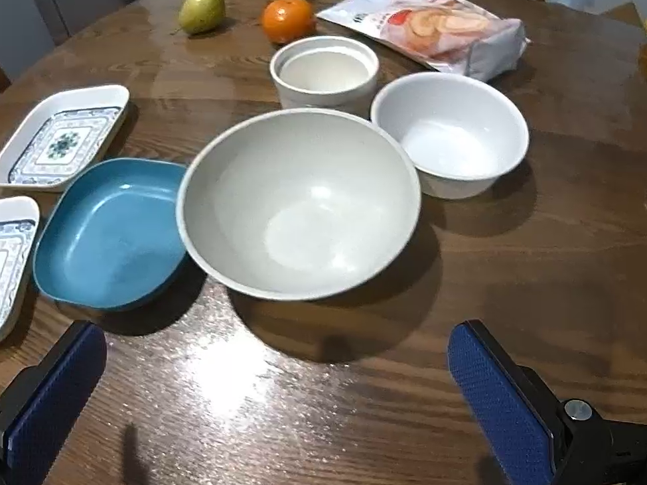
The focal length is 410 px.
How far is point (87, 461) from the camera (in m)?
0.198
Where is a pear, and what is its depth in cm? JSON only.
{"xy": [202, 11], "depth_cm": 47.0}
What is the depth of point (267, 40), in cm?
46.6
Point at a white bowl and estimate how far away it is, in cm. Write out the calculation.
Pixel: (298, 203)
Edges: (279, 111), (317, 298)
Apparent size = √((317 - 279)² + (298 - 111)²) = 191 px
Actual size ≈ 12.9 cm
Depth = focal length · actual size / apparent size = 410 · 12.9 / 191 = 27.7 cm
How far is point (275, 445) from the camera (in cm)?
19.9
